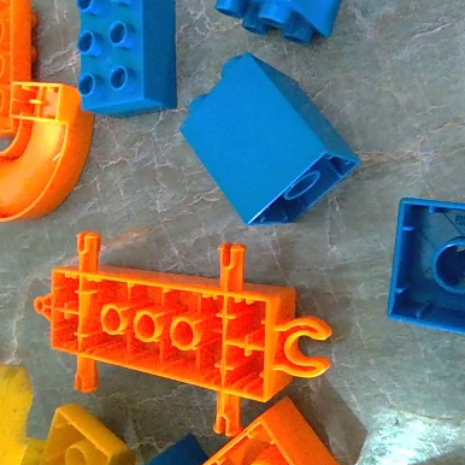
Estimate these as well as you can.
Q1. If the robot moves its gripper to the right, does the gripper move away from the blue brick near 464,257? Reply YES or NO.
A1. NO.

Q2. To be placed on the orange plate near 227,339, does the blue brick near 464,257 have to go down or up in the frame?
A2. Down.

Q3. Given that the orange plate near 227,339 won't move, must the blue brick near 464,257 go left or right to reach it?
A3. Left.

